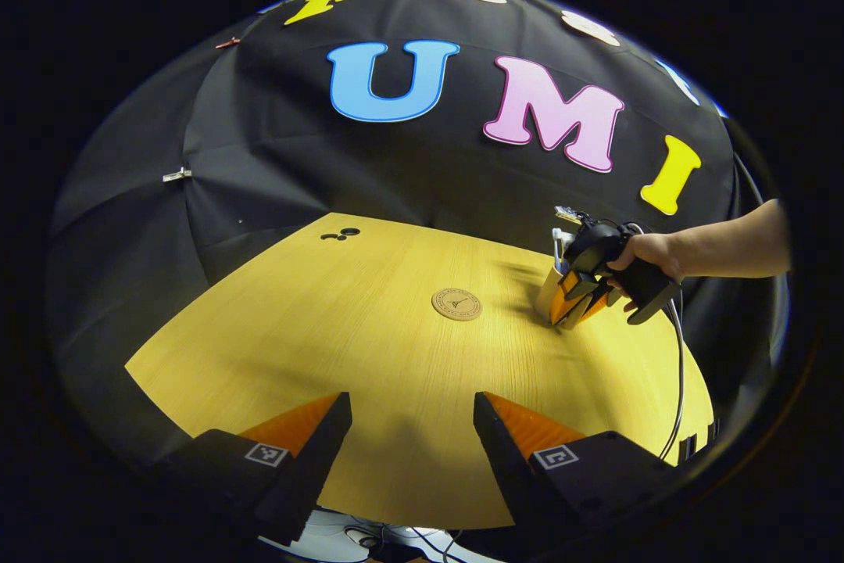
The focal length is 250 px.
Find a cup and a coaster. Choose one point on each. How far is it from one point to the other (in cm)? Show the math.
Cup: at (547, 287), depth: about 41.3 cm
Coaster: at (455, 303), depth: about 44.4 cm
Difference in the image plane: about 17.2 cm
Depth difference = 44.4 - 41.3 = 3.1 cm
Total distance = sqrt(difference in the image plane^2 + depth difference^2) = sqrt(17.2^2 + 3.1^2) = 17.5 cm
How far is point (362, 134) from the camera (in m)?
0.545
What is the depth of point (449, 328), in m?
0.387
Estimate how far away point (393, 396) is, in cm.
27.1
